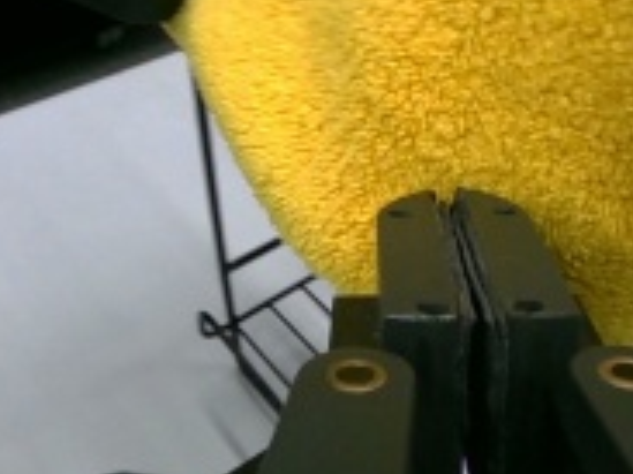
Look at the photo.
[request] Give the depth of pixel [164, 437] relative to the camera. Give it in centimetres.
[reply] 33.1 cm
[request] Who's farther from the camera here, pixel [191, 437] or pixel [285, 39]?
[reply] pixel [191, 437]
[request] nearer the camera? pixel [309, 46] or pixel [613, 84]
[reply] pixel [613, 84]
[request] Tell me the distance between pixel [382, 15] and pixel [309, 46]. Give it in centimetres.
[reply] 2.0 cm
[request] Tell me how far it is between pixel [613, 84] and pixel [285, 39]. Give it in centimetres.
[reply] 6.5 cm
